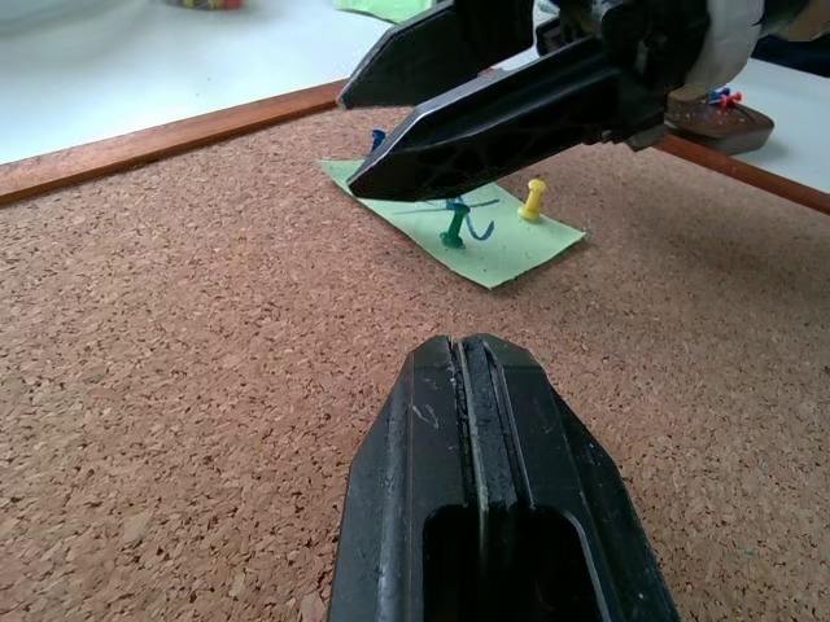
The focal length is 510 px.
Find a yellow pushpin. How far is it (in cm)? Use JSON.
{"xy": [528, 210], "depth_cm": 17.8}
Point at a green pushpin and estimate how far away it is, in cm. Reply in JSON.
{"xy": [450, 239], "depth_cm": 15.9}
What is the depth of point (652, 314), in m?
0.149
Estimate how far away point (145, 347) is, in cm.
11.3
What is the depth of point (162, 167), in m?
0.170
